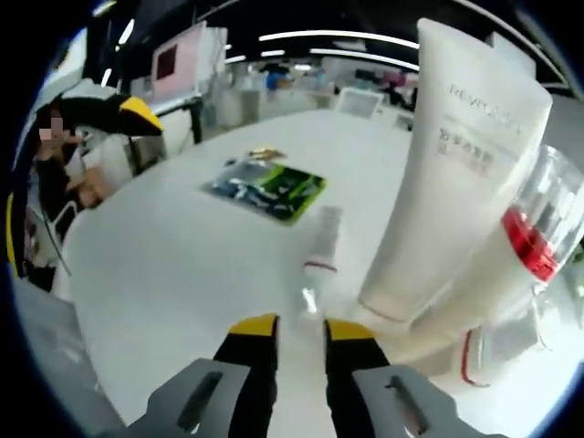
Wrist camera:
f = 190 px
What depth does the camera see the surface at (265, 184) at?
11.0 inches

What depth does the camera see the surface at (240, 129) at?
20.8 inches

What depth does the camera see the surface at (413, 160) at?
2.5 inches

